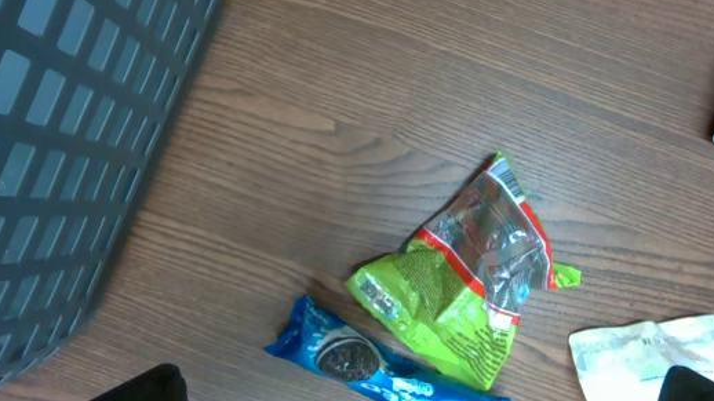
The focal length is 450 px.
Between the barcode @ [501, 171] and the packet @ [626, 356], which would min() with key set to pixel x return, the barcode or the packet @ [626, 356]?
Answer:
the barcode
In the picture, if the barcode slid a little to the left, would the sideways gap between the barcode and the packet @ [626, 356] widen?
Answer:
yes
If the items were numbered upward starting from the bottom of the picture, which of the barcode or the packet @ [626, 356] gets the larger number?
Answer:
the barcode
